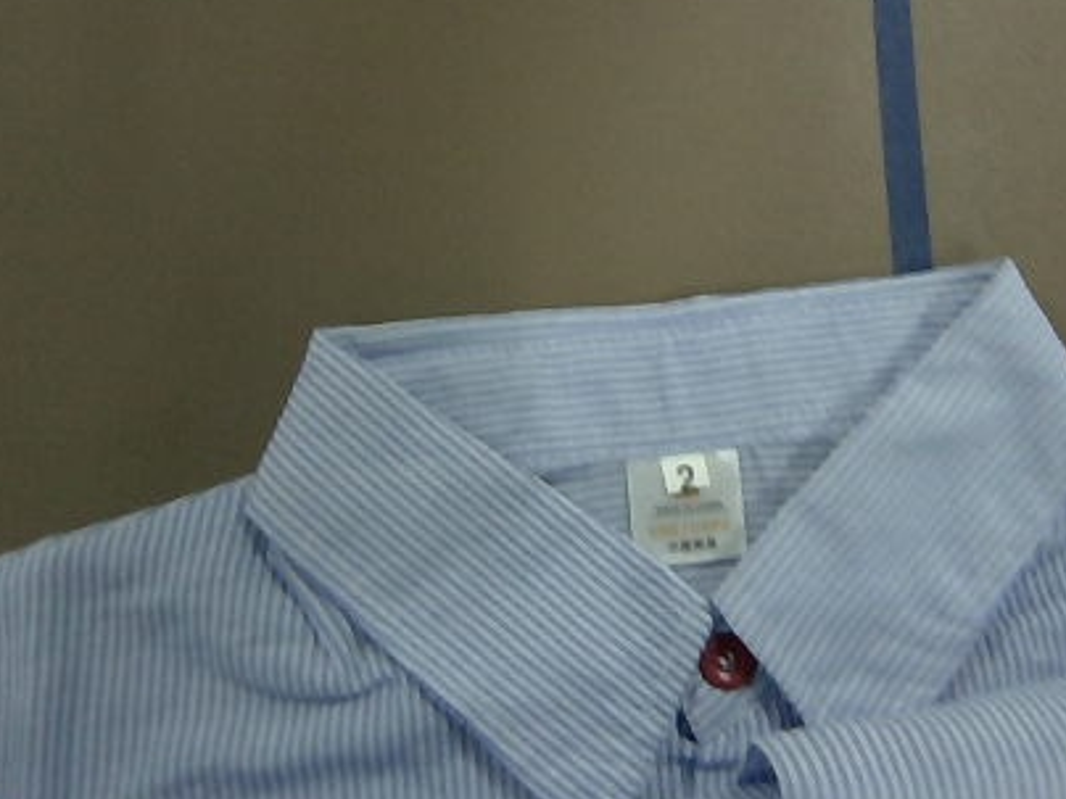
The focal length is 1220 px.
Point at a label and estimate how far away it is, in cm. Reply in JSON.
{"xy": [684, 497], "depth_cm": 27.5}
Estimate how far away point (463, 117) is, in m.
0.30
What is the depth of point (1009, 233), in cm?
30.2
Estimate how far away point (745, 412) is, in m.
0.28
